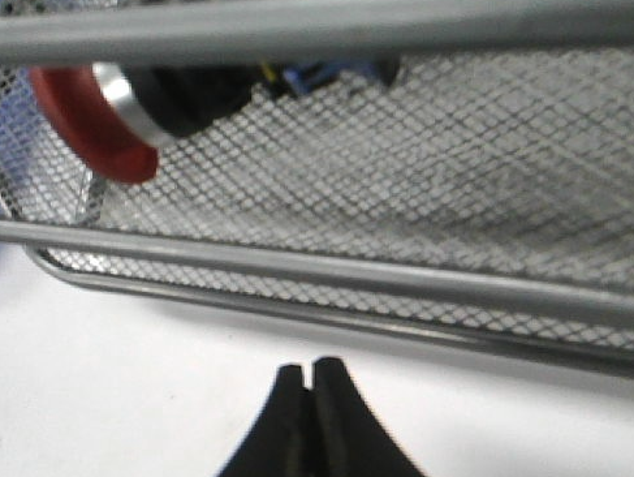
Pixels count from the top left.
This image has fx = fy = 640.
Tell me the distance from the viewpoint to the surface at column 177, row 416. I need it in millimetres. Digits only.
243
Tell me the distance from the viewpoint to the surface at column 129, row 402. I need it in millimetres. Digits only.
253
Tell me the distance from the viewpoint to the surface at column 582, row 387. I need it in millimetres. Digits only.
193
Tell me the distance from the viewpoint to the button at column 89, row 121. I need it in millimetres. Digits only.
125
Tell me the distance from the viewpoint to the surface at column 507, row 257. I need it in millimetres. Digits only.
212
